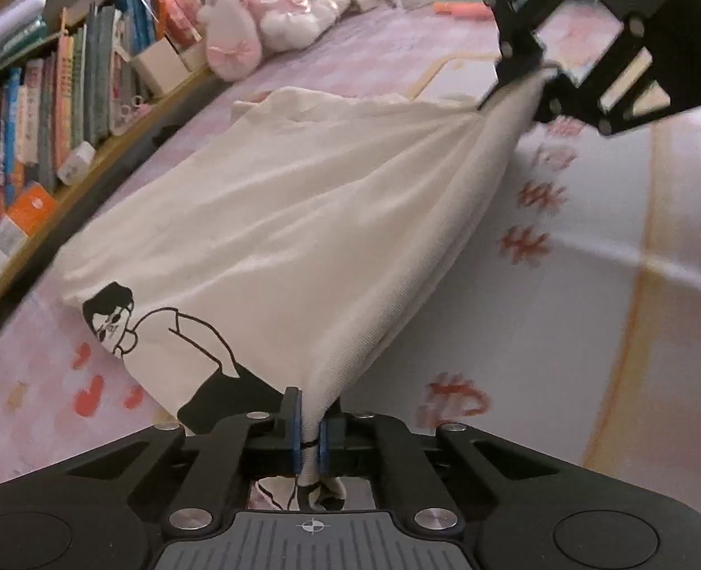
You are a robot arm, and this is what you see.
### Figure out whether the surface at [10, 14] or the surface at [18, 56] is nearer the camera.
The surface at [10, 14]

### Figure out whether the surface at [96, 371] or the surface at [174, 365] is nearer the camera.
The surface at [174, 365]

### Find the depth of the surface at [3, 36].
Approx. 28.4 centimeters

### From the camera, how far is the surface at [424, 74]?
Approx. 33.9 centimeters

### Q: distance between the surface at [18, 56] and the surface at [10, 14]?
Approx. 6.9 centimeters

